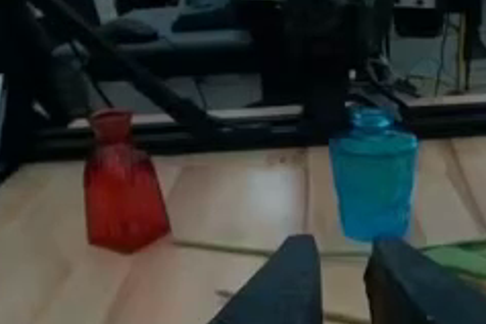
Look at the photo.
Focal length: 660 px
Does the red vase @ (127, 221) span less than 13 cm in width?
yes
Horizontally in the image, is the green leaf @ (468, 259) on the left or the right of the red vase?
right
